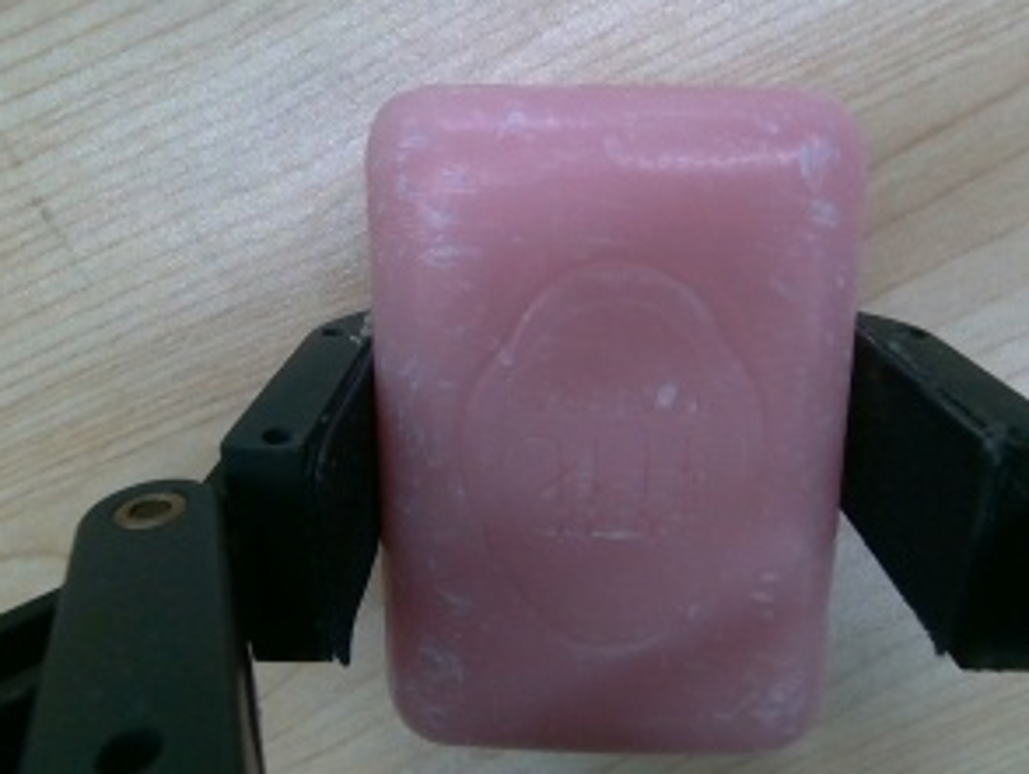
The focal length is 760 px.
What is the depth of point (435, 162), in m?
0.07
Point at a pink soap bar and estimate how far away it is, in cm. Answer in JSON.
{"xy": [614, 225], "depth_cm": 7.3}
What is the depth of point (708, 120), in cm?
7.2
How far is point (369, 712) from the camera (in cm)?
12.3
